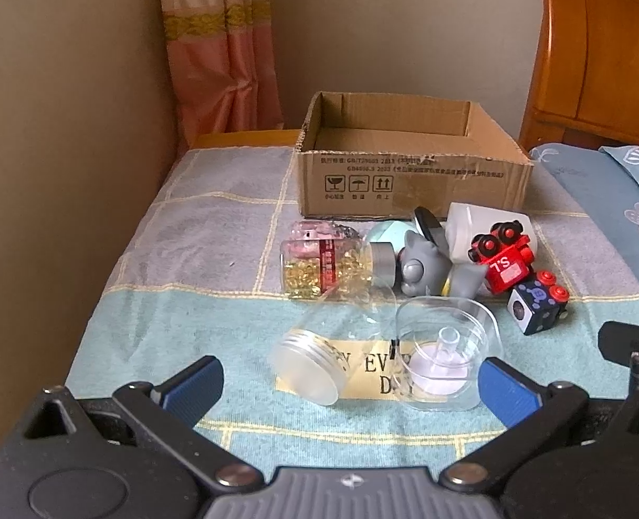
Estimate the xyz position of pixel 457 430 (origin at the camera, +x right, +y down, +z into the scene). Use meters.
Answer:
(0.089, 0.113, 0.229)

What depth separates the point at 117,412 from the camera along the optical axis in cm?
8.5

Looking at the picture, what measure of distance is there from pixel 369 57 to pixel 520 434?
1.093 m

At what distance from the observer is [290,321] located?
30.8cm

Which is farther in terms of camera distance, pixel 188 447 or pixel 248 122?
pixel 248 122

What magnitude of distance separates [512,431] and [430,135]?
0.578 meters

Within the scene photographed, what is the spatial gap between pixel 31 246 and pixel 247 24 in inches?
23.06

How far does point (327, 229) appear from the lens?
353 millimetres

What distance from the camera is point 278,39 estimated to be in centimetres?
96.9

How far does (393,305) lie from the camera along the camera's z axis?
12.51 inches

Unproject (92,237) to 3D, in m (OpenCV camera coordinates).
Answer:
(-0.399, -0.039, 0.602)

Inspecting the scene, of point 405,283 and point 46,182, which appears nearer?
point 405,283

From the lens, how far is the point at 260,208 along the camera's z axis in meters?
0.431

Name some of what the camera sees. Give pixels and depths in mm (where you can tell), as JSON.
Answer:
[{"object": "white box", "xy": [482, 225]}, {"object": "curtain", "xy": [220, 36], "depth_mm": 680}, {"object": "red toy", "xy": [506, 262], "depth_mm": 296}, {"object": "wall", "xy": [41, 151], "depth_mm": 453}, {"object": "clear plastic container", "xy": [448, 351]}, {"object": "open cardboard box", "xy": [411, 178], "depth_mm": 380}]

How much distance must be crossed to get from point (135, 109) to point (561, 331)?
78.7 cm

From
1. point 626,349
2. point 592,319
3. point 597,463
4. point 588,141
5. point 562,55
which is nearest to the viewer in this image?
point 597,463

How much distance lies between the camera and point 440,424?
23.4 cm

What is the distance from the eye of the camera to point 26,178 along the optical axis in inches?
16.96
